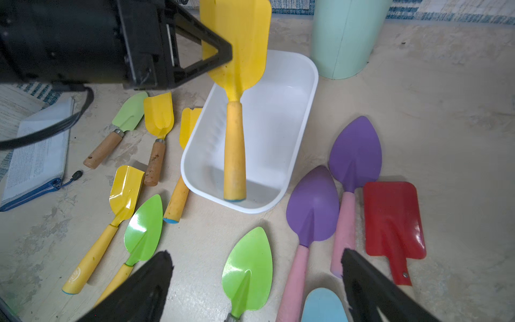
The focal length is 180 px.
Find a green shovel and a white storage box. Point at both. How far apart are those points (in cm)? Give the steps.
Green shovel: pixel (247, 270), depth ≈ 26.6 cm
White storage box: pixel (276, 125), depth ≈ 34.0 cm
Gap in the image plane ≈ 21.7 cm
Depth gap = 34.0 - 26.6 = 7.4 cm
Straight-line distance = sqrt(gap in the image plane^2 + depth gap^2) = sqrt(21.7^2 + 7.4^2) = 22.9 cm
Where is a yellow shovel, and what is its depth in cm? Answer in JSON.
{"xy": [235, 150], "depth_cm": 19.6}
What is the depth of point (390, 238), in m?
0.24
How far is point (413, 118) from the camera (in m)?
0.30
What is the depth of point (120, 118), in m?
0.42
